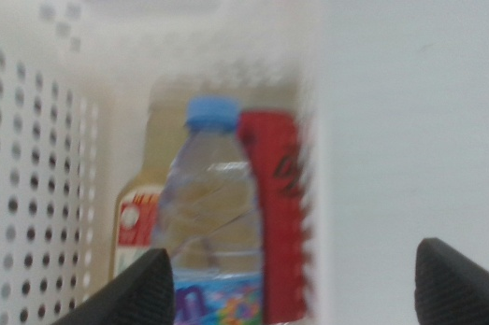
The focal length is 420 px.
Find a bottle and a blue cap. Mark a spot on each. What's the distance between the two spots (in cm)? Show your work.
Bottle: at (207, 230), depth ~ 23.4 cm
Blue cap: at (213, 110), depth ~ 24.7 cm
Gap in the image plane ~ 6.8 cm
Depth gap = 24.7 - 23.4 = 1.3 cm
Total distance = sqrt(gap in the image plane**2 + depth gap**2) = sqrt(6.8**2 + 1.3**2) = 6.9 cm
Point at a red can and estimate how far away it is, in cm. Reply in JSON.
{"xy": [267, 130], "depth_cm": 30.0}
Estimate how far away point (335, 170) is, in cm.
33.8
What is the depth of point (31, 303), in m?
0.25
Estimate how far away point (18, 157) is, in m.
0.25
